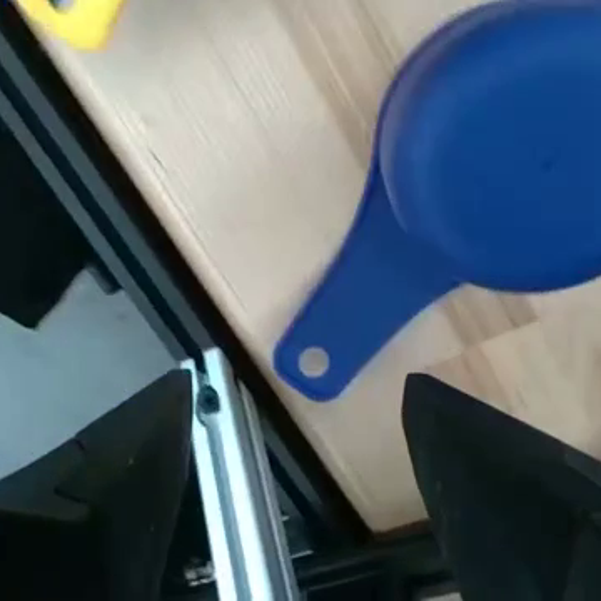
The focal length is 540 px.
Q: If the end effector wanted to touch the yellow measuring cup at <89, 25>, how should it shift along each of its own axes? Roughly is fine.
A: 5 cm left, 7 cm up, 5 cm forward
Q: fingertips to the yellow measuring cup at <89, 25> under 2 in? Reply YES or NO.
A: NO
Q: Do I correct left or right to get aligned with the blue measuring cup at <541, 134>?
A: right
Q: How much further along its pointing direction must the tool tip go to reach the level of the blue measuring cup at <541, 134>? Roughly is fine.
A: 2 cm
